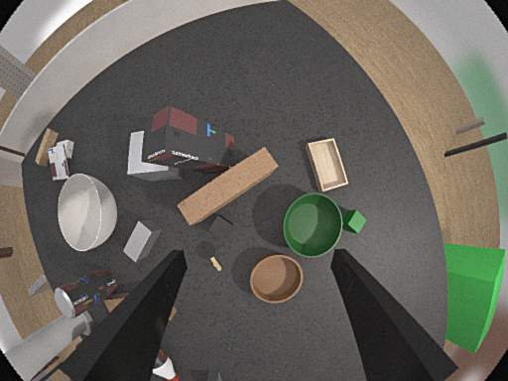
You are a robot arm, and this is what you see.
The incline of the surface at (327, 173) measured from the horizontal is 0°.
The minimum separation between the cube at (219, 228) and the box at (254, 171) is 8 mm.
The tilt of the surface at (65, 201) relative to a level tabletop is 85°.
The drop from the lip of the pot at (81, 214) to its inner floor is 58 mm.
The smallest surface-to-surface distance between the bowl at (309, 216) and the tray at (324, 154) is 14 mm.
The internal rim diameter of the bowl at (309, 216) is 94 mm.
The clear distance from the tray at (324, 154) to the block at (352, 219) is 47 mm.
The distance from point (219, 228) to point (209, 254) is 55 mm.
